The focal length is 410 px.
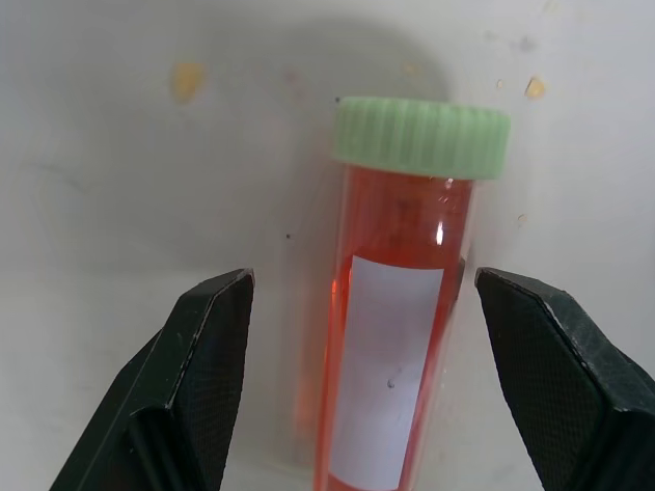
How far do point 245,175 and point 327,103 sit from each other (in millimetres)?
27

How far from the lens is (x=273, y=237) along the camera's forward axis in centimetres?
10.9

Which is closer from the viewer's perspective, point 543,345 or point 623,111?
point 543,345

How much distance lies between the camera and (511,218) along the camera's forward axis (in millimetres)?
105

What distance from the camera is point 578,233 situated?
10.6 centimetres

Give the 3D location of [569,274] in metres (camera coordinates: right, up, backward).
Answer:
(0.065, -0.008, -0.109)

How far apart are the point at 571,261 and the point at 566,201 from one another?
0.053ft

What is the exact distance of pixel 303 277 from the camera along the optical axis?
4.41 inches

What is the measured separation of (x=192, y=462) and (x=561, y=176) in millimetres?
103

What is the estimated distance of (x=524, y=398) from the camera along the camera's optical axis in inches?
3.14

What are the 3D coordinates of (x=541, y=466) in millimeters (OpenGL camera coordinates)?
(39, -40, -73)

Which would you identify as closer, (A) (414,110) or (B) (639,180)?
(A) (414,110)

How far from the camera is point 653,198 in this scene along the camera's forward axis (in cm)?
10.4

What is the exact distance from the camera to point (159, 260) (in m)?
0.111

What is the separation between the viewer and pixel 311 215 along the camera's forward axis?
0.107 metres

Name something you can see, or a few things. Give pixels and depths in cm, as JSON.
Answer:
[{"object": "red test tube", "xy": [397, 339], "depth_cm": 9.3}]
